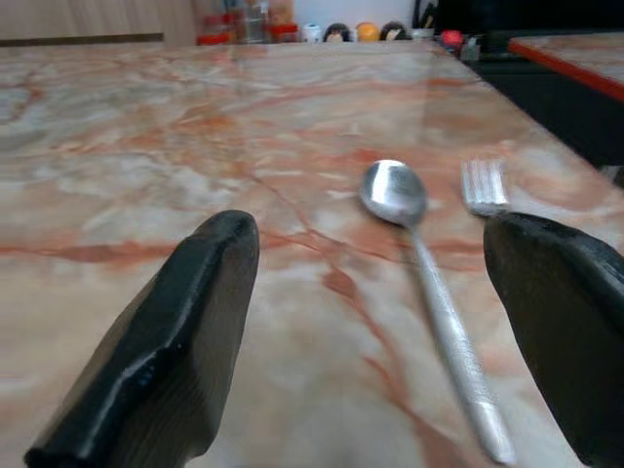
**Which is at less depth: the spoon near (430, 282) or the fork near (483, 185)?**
spoon

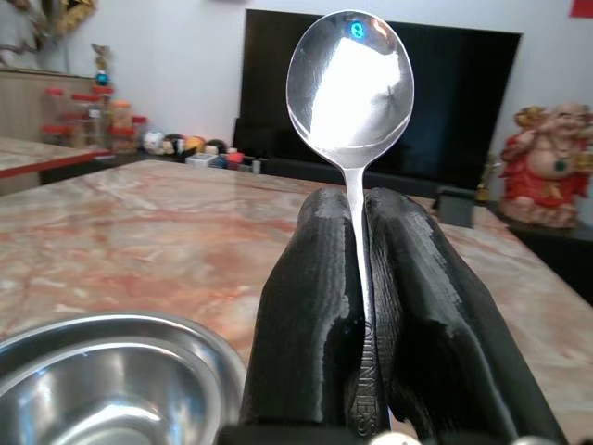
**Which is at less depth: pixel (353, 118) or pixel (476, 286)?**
pixel (476, 286)

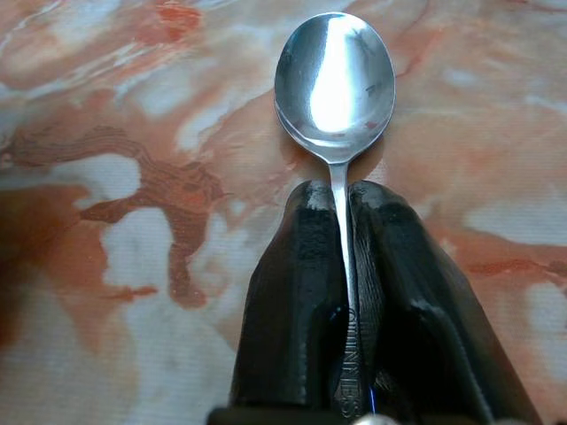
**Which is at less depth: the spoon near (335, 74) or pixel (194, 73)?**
spoon near (335, 74)

